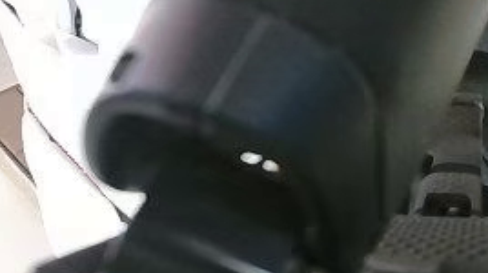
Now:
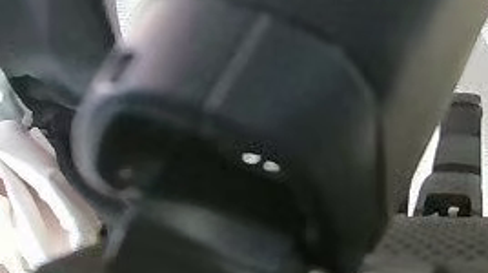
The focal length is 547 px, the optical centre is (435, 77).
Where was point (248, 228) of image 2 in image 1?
on the gripper
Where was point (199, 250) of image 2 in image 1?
on the gripper
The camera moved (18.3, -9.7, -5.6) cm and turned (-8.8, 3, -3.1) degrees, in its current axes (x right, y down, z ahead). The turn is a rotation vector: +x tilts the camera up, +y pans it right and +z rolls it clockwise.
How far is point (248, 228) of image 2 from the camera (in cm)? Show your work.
In image 1: it moves with the camera, so can't triangulate
Estimated depth ≈ 5.3 cm
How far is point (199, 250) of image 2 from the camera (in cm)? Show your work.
In image 1: it moves with the camera, so can't triangulate
Estimated depth ≈ 5.2 cm
